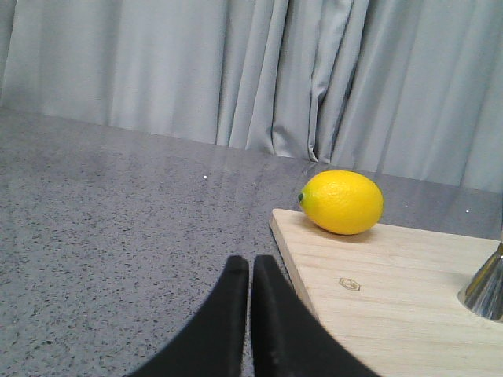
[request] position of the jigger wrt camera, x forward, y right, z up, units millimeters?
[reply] (310, 182, -98)
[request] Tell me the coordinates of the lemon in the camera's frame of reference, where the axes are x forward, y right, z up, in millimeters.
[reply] (368, 85, -27)
